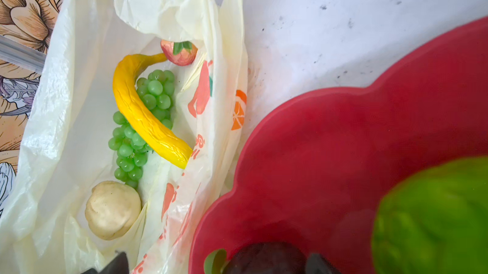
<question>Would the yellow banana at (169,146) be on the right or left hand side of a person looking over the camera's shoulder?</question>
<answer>left</answer>
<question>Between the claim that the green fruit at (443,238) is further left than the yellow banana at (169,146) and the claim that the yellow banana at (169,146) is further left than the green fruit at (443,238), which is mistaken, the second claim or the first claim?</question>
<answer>the first claim</answer>
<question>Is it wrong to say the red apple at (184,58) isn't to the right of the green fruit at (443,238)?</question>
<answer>no</answer>
